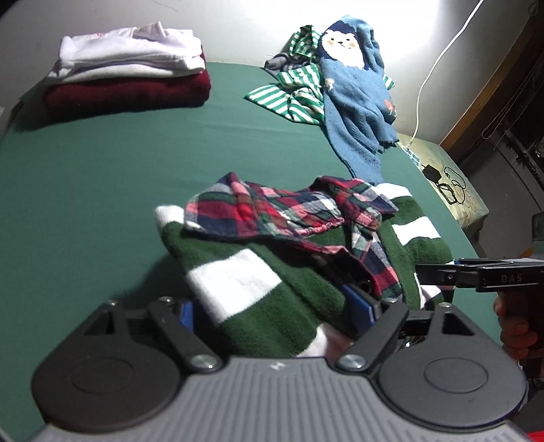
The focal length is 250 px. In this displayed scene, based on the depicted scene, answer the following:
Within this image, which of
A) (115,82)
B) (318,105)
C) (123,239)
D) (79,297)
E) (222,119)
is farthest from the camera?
(318,105)

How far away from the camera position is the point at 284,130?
1.250 feet

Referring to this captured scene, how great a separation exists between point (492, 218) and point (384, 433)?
9.114 ft

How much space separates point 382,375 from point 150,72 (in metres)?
0.384

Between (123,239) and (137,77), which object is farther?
(137,77)

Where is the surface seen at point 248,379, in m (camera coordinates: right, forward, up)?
(-0.008, 0.055, -0.038)

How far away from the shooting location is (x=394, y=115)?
0.529 m

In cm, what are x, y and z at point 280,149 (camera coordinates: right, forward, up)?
(0.0, 34.7, 10.9)

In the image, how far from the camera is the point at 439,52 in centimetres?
63.5

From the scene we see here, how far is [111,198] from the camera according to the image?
21.0 cm

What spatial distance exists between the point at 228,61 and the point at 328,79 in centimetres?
24.7

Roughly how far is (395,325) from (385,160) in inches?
17.13

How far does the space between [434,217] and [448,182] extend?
25.80 inches

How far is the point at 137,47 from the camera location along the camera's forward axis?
0.244 meters

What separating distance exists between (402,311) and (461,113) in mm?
1501

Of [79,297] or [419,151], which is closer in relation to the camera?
[79,297]

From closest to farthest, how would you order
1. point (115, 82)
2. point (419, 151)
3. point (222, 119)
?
point (115, 82), point (222, 119), point (419, 151)

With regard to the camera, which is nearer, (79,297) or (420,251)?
(79,297)

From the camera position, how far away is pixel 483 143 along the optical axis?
1.254m

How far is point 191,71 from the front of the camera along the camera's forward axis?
0.295 m

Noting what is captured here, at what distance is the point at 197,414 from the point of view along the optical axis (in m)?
0.041

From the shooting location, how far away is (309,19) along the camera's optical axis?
0.463 m

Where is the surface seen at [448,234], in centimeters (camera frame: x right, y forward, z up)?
(30.7, 39.1, -1.3)
